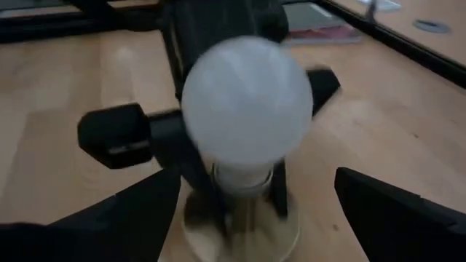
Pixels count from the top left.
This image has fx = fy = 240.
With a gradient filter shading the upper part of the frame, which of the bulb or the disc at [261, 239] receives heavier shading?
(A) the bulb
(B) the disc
A
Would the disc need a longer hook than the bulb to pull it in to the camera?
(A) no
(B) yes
B
